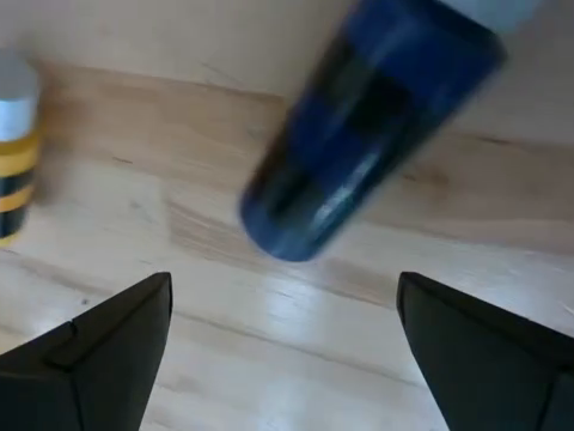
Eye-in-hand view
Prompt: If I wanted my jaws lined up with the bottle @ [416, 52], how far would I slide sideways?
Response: With respect to the gripper tips, the lateral displacement of the bottle @ [416, 52] is 2.4 cm to the right.

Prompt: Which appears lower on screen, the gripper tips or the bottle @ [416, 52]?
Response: The gripper tips are lower in the picture.

